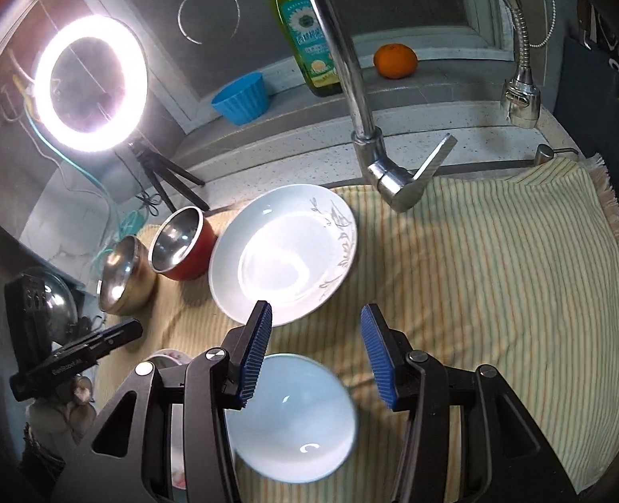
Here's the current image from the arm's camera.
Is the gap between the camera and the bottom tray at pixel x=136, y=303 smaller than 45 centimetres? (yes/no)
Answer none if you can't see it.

none

